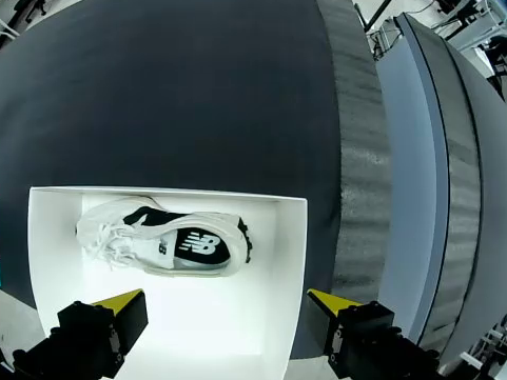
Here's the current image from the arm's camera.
Could you tell me how far apart the shoe located at (129,231) and the white shoebox located at (213,346) really are? A rough figure will do.
=> Roughly 268 mm
Do you know how wide the shoe is? A rough figure will do.
=> Roughly 90 mm
